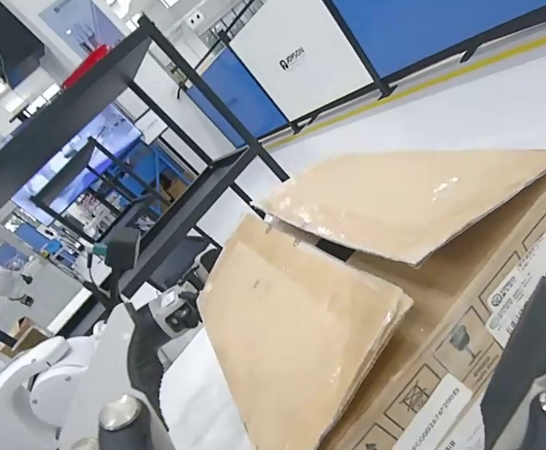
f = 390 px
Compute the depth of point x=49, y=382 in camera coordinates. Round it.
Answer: It's roughly 47 centimetres from the lens.
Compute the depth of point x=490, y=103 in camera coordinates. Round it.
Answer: It's roughly 185 centimetres from the lens.
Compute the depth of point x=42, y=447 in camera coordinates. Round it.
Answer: It's roughly 47 centimetres from the lens.
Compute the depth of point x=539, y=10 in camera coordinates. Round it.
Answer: It's roughly 191 centimetres from the lens.
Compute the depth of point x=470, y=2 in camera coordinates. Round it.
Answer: It's roughly 214 centimetres from the lens.
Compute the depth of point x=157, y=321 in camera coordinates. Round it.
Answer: It's roughly 50 centimetres from the lens.
